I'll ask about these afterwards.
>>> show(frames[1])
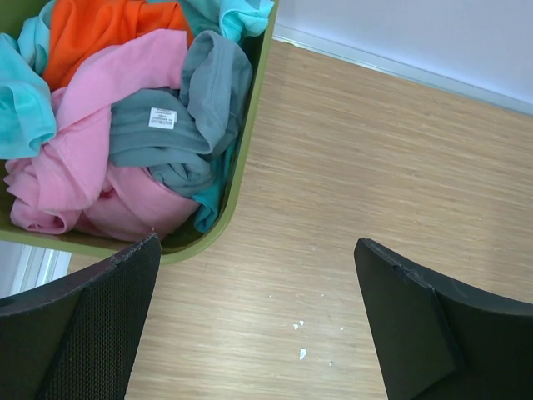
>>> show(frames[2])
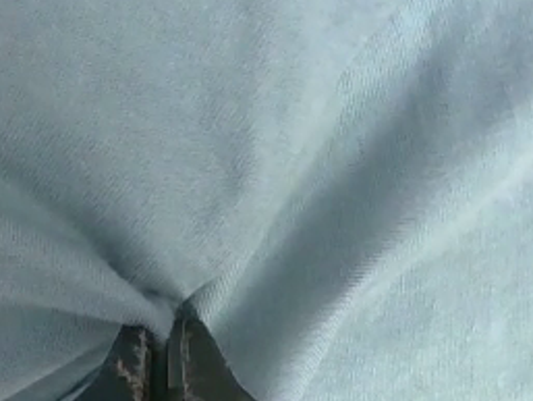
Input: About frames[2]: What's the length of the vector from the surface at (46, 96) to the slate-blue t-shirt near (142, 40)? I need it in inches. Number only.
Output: 0.7
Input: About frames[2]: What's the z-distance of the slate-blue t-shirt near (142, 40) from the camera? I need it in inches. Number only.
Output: 4.9
